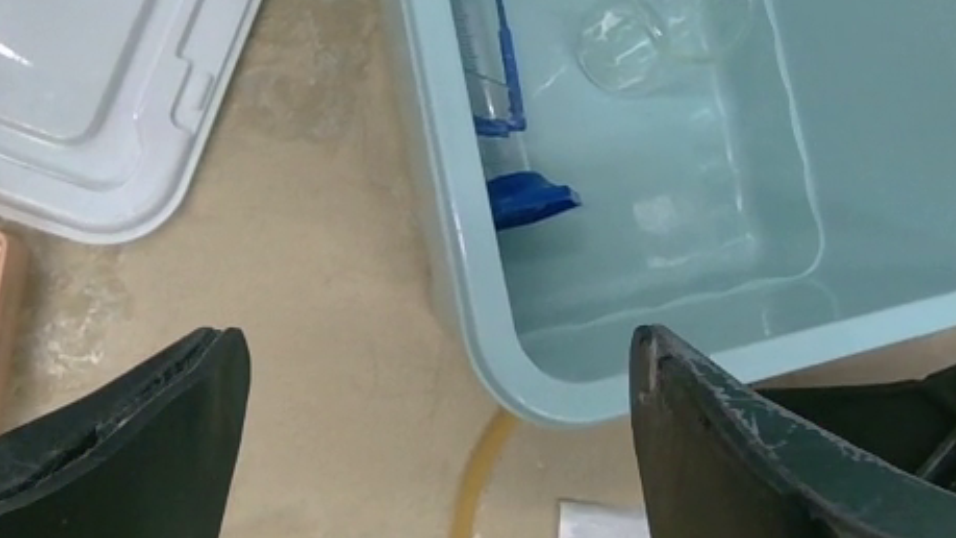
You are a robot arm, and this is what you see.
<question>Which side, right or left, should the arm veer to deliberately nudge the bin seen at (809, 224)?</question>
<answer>Right.</answer>
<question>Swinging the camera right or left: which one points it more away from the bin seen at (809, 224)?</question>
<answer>Left.</answer>
